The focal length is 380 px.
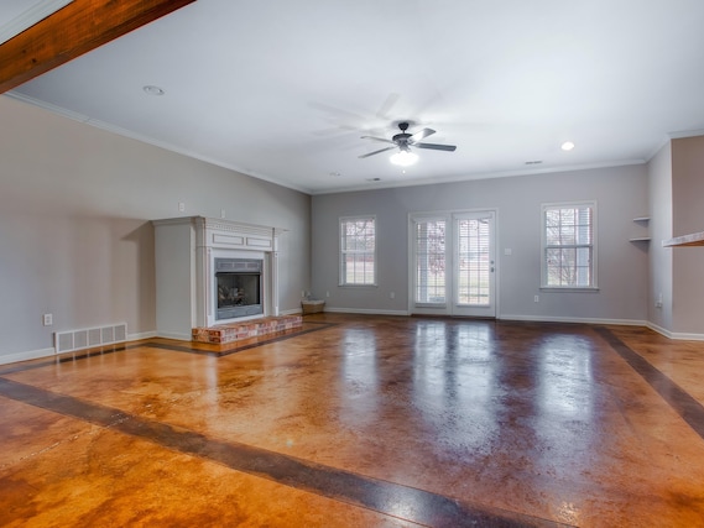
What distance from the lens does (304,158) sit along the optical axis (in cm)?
631

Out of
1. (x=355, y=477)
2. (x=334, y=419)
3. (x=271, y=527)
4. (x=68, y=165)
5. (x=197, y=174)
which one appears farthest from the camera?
(x=197, y=174)

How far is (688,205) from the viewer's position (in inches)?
198

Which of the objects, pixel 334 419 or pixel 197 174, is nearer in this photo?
pixel 334 419

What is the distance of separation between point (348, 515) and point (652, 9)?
11.9 ft

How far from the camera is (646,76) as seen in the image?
11.6ft

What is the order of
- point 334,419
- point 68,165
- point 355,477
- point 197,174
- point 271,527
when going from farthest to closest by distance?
point 197,174 → point 68,165 → point 334,419 → point 355,477 → point 271,527

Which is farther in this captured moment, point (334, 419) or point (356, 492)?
point (334, 419)

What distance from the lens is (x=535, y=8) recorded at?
261 centimetres

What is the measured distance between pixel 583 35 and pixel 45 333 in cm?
588

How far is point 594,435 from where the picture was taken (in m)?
2.21

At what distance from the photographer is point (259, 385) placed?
3213 mm

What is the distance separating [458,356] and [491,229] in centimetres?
384

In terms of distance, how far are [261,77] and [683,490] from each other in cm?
407

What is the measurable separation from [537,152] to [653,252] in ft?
7.85

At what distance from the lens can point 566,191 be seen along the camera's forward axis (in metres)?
6.76

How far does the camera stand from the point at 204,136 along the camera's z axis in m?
5.23

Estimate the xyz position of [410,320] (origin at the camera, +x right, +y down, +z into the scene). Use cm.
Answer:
(108, 105, 707)

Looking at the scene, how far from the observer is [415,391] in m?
3.04

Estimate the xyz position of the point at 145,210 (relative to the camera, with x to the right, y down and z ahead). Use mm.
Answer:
(-2842, -735, 5331)

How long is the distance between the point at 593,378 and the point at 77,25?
4541mm

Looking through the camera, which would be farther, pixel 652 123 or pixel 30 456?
pixel 652 123

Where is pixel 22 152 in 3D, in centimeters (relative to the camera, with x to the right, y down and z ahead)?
(-345, -117, 408)
